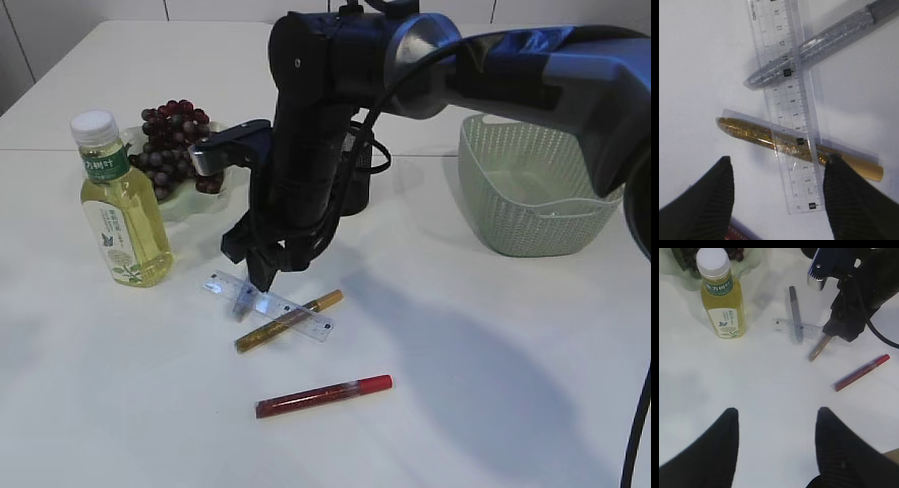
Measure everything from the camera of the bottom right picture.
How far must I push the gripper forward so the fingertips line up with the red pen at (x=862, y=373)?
Approximately 33.5 cm.
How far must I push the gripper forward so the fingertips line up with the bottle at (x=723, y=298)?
Approximately 26.6 cm.
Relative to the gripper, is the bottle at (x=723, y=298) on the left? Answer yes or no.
Yes.
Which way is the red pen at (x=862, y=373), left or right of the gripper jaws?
Right.
